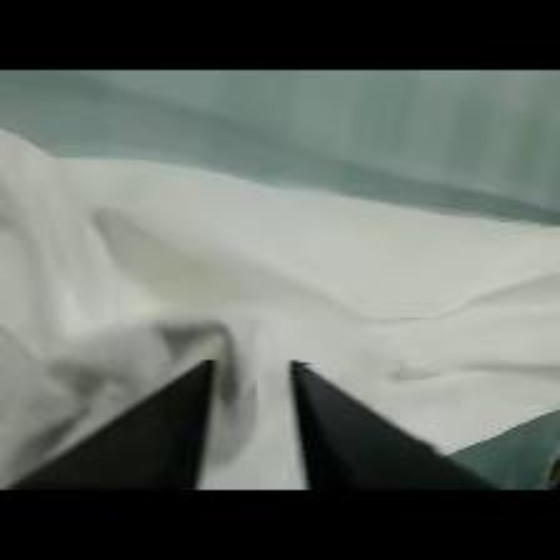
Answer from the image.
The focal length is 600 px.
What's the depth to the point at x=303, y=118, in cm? 23.3 centimetres.
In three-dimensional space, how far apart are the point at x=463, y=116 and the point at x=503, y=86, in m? 0.032 metres.
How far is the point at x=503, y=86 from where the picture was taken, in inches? 12.5 inches.
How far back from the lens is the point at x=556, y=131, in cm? 38.0 centimetres.
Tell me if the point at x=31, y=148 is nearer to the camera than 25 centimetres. Yes.
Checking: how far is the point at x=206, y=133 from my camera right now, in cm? 20.8 centimetres.
